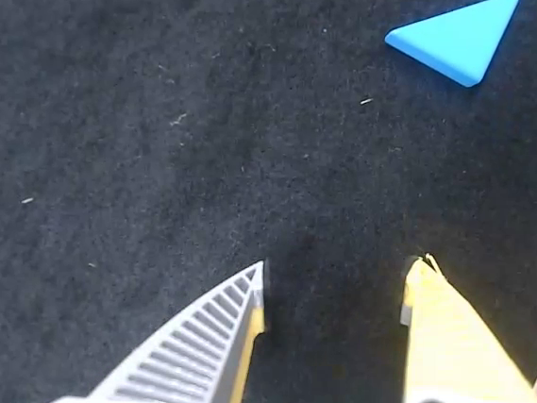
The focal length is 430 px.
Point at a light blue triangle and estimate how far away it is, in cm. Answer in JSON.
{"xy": [458, 41], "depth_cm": 13.8}
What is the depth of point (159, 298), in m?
0.134
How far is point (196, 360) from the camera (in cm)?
8.9
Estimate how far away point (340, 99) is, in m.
0.140
